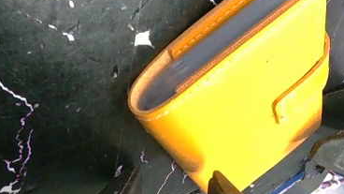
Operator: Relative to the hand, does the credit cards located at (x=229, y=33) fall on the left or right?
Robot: right
